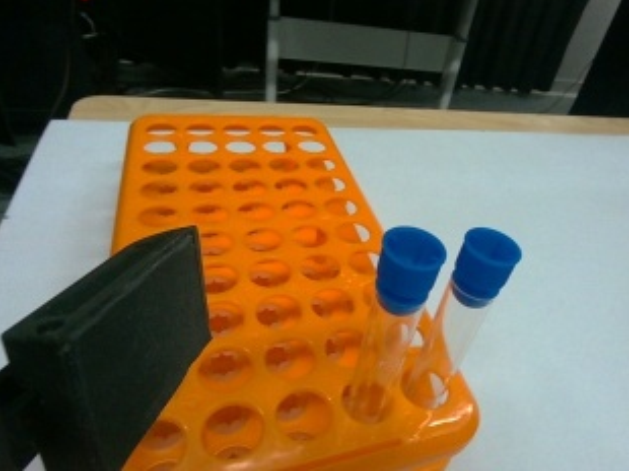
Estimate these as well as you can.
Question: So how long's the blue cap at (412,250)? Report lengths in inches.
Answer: The longest visible dimension of the blue cap at (412,250) is 0.9 inches.

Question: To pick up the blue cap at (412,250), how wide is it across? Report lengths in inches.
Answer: To grasp the blue cap at (412,250), the gripper must open about 0.6 inches.

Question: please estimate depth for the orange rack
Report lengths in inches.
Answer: The distance between the lens and the orange rack is 9.7 inches.

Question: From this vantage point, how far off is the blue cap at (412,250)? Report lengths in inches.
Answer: The distance between the lens and the blue cap at (412,250) is 4.4 inches.

